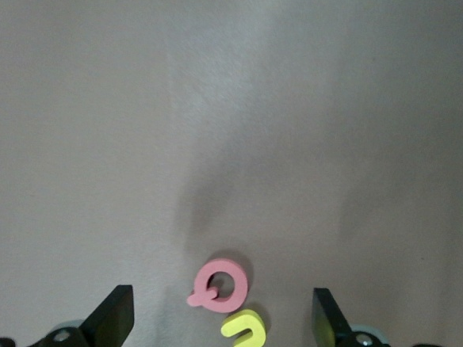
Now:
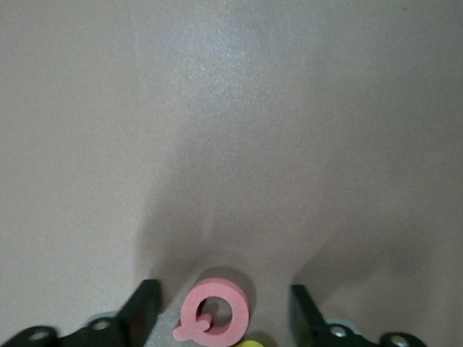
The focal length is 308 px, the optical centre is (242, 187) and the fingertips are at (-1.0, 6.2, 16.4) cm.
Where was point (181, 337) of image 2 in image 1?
[193, 303]
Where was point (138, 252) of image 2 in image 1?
[162, 235]
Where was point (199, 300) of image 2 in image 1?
[209, 274]
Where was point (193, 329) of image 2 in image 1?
[203, 297]
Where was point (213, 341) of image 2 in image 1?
[219, 307]
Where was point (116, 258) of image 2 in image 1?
[144, 241]
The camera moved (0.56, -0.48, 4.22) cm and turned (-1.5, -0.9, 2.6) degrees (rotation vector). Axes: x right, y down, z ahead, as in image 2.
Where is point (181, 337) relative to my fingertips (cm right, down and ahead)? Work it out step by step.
In image 1: (193, 303)
Lens distortion: small
Without the rotation = (193, 303) rotated by (1.5, 0.9, -2.6) degrees = (203, 296)
Disparity in y = 296 - 337 = -41 px
Pixels from centre = 296 - 187 = 109 px
Depth = (focal length * move down - pixels from centre * move ahead) / disparity = (308 * (-0.48) - 109 * 4.22) / (-41) = (-147.84 - 459.98) / (-41) = -607.82 / (-41) = 14.8 cm
Right of the camera = (x - centre x) * depth / focal length = (181 - 242) * 14.8 / 308 = -2.9 cm
Down from the camera = (y - centre y) * depth / focal length = (337 - 187) * 14.8 / 308 = 7.2 cm
Offset = (right, down, depth) - fingertips = (-2.9, 7.2, 14.8) - (-1.0, 6.2, 16.4) = (-1.9, 1.0, -1.6) cm
Would the fingertips close on that exact spot? yes
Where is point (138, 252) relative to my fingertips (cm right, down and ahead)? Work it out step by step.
In image 1: (162, 235)
Lens distortion: small
Without the rotation = (162, 235) rotated by (1.5, 0.9, -2.6) degrees = (169, 230)
Disparity in x = 169 - 138 = 31 px
Pixels from centre = 169 - 242 = -73 px
Depth = (focal length * move right - pixels from centre * move ahead) / disparity = (308 * 0.56 - (-73) * 4.22) / 31 = (172.48 - (-308.06)) / 31 = 480.54 / 31 = 15.5 cm
Right of the camera = (x - centre x) * depth / focal length = (138 - 242) * 15.5 / 308 = -5.2 cm
Down from the camera = (y - centre y) * depth / focal length = (252 - 187) * 15.5 / 308 = 3.3 cm
Offset = (right, down, depth) - fingertips = (-5.2, 3.3, 15.5) - (-1.0, 6.2, 16.4) = (-4.2, -2.9, -0.9) cm
Would the fingertips close on that exact spot? no
